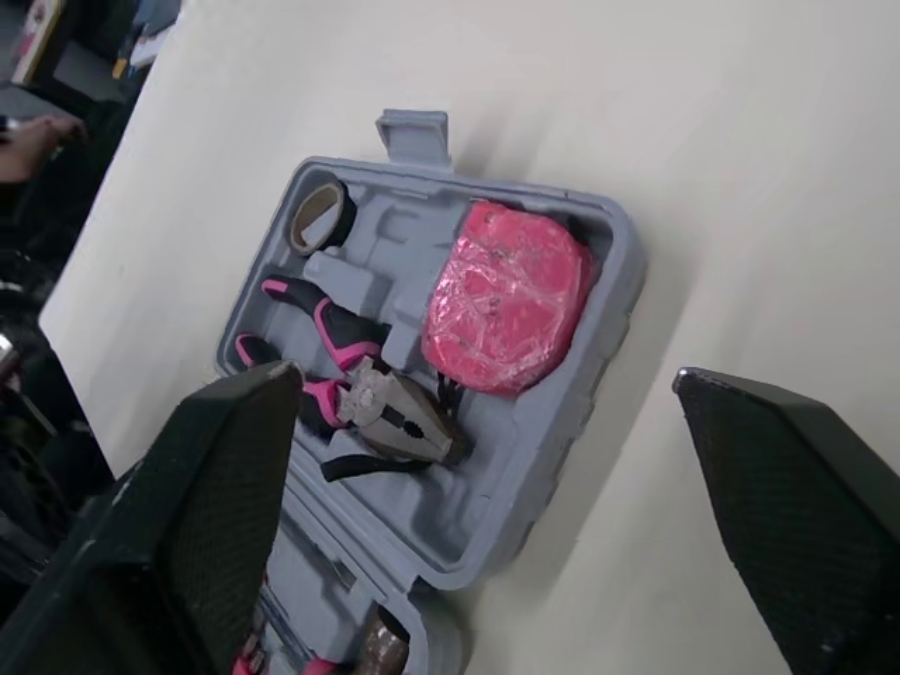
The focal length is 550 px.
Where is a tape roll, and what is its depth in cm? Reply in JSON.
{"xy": [329, 196], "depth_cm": 25.3}
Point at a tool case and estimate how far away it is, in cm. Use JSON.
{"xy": [391, 540], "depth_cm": 17.3}
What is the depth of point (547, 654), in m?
0.146
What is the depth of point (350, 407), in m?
0.196
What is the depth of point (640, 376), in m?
0.153
